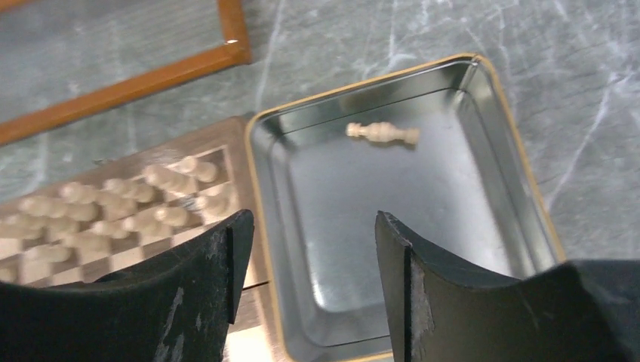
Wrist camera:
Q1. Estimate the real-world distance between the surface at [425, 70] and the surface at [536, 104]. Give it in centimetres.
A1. The distance is about 10.5 centimetres.

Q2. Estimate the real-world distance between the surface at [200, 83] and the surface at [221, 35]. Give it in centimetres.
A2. The distance is about 5.2 centimetres.

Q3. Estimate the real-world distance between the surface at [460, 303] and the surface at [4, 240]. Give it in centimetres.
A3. The distance is about 41.3 centimetres.

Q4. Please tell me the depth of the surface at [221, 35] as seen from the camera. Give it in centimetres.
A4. Roughly 32.5 centimetres from the viewpoint.

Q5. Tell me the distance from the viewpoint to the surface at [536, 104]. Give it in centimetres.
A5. The depth is 26.6 centimetres.

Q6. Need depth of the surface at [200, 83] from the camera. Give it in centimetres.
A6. Close to 33.2 centimetres.

